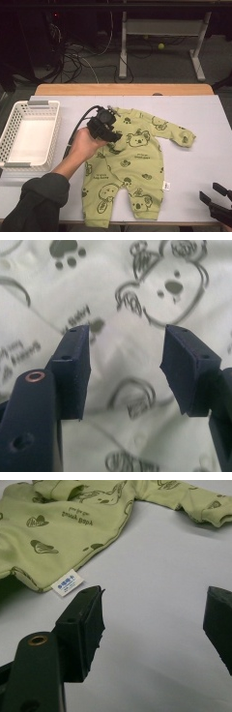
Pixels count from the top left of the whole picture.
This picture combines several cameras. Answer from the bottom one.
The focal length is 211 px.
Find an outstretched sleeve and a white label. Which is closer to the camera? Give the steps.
Outstretched sleeve: pixel (217, 506), depth: about 23.8 cm
White label: pixel (67, 582), depth: about 19.3 cm
Depths: 19.3 < 23.8
Answer: white label
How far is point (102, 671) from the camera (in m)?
0.14
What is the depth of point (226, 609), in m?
0.08
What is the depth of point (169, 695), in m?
0.12
